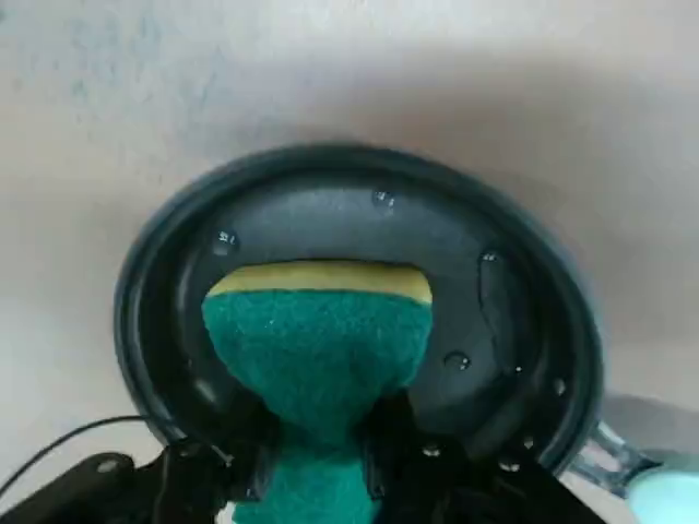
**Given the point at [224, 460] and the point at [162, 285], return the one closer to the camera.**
The point at [224, 460]

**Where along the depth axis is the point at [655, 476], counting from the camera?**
Approx. 129 mm

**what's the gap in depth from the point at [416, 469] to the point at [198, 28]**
Approx. 35 mm

